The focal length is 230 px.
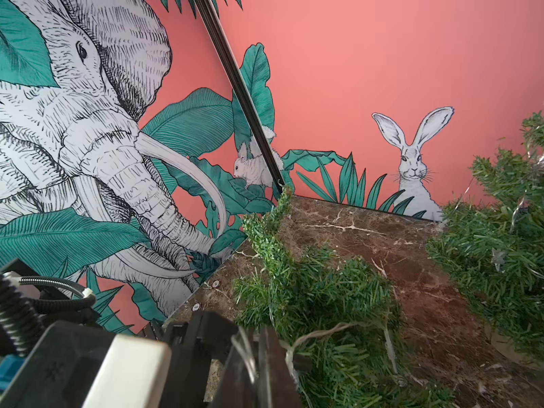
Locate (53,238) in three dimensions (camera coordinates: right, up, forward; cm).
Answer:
(-59.5, -8.8, 56.6)

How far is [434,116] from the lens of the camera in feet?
1.796

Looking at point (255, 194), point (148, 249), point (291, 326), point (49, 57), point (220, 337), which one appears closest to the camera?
point (220, 337)

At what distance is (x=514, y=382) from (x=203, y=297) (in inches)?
28.53

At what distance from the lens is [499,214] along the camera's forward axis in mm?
312

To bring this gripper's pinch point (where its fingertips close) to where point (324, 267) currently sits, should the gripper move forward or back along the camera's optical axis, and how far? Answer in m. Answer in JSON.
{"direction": "forward", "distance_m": 0.169}

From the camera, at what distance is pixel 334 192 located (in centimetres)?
88.7

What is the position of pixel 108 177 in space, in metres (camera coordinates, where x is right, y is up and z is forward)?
(-0.479, 0.070, 0.630)

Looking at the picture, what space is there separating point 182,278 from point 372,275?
756 mm

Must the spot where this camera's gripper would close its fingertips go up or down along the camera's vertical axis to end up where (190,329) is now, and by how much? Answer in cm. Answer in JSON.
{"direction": "down", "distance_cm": 3.2}

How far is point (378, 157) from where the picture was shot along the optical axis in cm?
69.1

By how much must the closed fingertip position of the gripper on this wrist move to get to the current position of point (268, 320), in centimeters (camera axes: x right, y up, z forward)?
(0.3, -6.8, 15.8)

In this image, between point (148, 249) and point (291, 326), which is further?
point (148, 249)

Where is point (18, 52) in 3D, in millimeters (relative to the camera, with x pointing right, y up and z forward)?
(-578, 323, 478)

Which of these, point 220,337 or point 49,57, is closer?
point 220,337

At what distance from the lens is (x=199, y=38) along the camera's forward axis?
75.1 centimetres

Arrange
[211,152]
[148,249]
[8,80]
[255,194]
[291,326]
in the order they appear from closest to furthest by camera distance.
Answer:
1. [291,326]
2. [8,80]
3. [148,249]
4. [211,152]
5. [255,194]

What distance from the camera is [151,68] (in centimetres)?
66.4

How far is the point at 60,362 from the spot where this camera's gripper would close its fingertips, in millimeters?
70

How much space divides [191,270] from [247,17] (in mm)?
812

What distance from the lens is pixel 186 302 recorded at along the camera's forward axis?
30.73 inches

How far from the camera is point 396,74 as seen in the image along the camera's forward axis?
0.546 meters

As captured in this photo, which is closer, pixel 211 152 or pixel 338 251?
pixel 338 251

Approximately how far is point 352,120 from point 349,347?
1.944 ft

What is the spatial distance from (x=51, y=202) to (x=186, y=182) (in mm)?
370

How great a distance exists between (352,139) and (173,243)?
674 mm

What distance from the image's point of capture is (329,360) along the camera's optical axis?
21.6 centimetres
